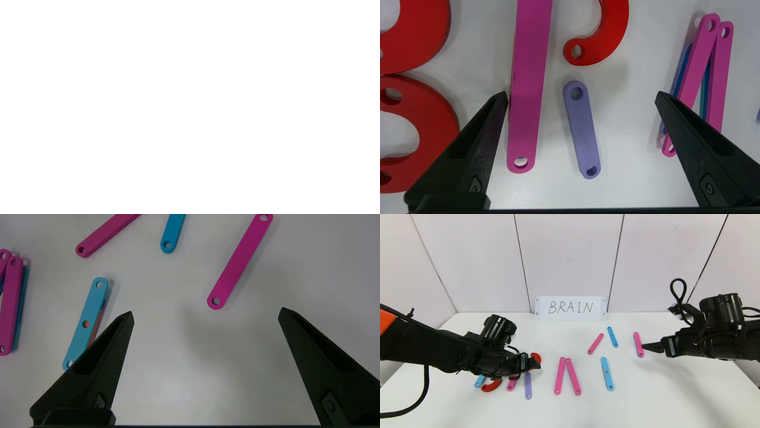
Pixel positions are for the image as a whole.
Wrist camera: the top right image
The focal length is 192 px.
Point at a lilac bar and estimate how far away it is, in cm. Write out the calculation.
Pixel: (581, 129)
Edges: (570, 131), (593, 127)
Size in the image = sqrt((593 - 570)^2 + (131 - 127)^2) = 23 px
Physical size ≈ 1.9 cm
Distance = focal length * physical size / size in the image = 192 * 1.9 / 23 = 15.9 cm
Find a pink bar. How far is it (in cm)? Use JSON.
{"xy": [528, 85], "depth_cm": 12.4}
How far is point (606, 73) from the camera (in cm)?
15.0
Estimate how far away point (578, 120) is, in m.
0.146
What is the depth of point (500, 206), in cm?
15.1
